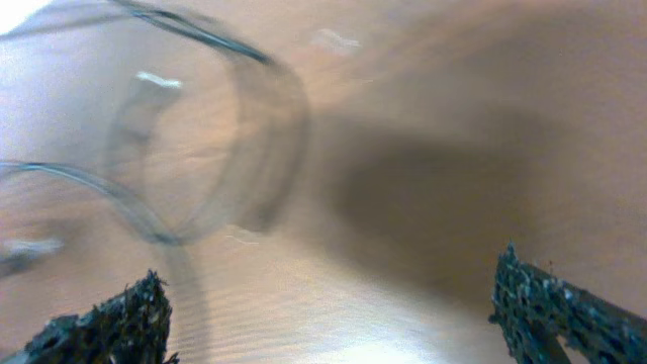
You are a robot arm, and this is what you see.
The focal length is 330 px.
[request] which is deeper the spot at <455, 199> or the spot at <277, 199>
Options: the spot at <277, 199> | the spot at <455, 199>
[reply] the spot at <277, 199>
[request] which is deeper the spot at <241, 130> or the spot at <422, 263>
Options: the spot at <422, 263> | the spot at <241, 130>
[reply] the spot at <241, 130>
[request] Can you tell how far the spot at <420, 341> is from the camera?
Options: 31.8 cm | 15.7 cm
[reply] 15.7 cm
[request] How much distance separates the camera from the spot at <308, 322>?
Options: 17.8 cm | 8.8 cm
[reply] 17.8 cm
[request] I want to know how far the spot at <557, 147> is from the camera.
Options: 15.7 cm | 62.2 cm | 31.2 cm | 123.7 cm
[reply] 15.7 cm
